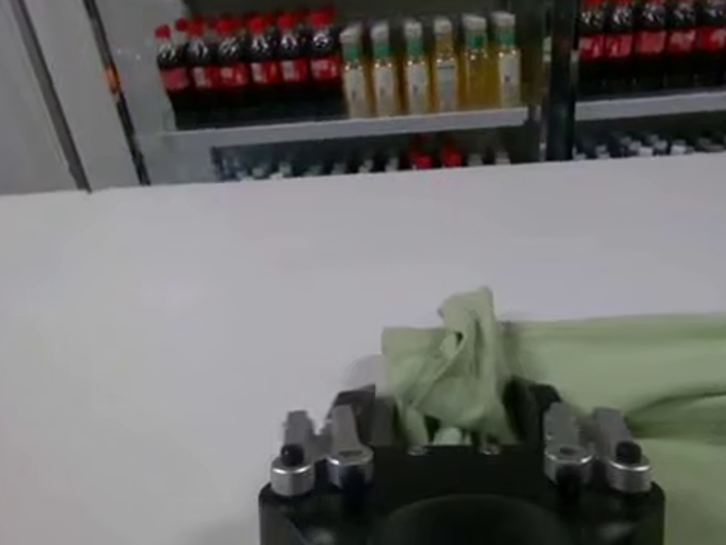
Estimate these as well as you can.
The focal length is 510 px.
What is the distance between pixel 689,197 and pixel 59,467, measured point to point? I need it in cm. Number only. 49.5
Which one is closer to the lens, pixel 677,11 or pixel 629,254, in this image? pixel 629,254
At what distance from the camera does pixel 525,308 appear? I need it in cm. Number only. 31.8
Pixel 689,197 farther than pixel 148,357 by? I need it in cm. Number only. 9.9
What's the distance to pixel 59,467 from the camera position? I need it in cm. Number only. 26.0
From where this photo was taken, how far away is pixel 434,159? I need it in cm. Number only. 135.4
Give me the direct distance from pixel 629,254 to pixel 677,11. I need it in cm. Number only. 107.4
